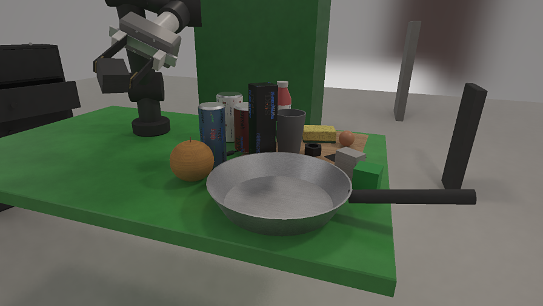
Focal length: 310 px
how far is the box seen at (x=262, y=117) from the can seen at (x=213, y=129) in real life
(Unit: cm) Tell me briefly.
Estimated: 10 cm.
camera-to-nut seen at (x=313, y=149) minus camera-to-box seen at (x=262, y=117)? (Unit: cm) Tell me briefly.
by 11 cm
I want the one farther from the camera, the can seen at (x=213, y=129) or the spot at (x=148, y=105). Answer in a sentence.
The spot at (x=148, y=105) is further.
